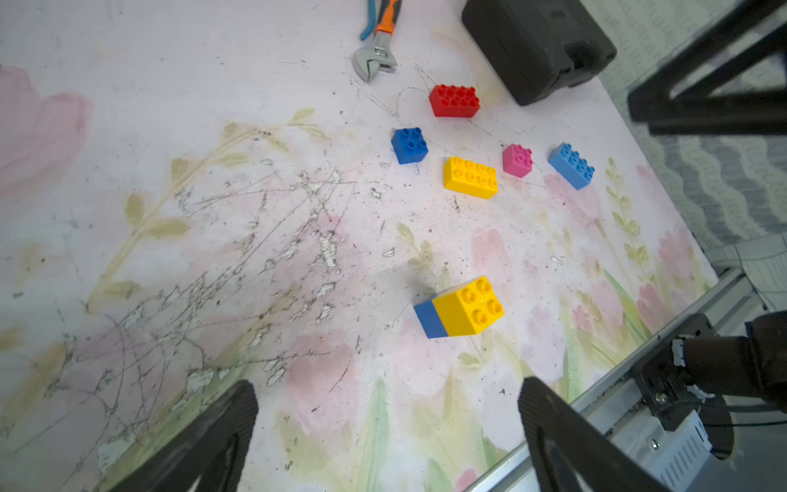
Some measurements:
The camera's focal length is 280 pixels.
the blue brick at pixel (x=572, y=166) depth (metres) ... 0.406
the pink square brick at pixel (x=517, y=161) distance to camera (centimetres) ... 36.5
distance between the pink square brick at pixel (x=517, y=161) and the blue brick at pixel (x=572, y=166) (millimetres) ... 108
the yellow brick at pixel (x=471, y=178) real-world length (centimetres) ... 6.8
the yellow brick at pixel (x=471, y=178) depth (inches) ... 12.8
